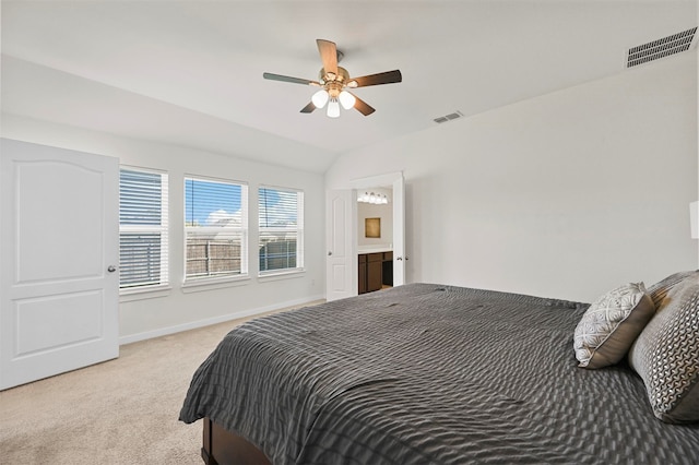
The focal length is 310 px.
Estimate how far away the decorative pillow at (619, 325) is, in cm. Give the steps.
Edges: (640, 282), (580, 367)
Physical size ~ 38.0 cm
Apparent size = sqrt((640 - 580)**2 + (367 - 282)**2) = 104 px
Distance from the camera = focal length * physical size / apparent size = 310 * 38.0 / 104 = 113.3 cm
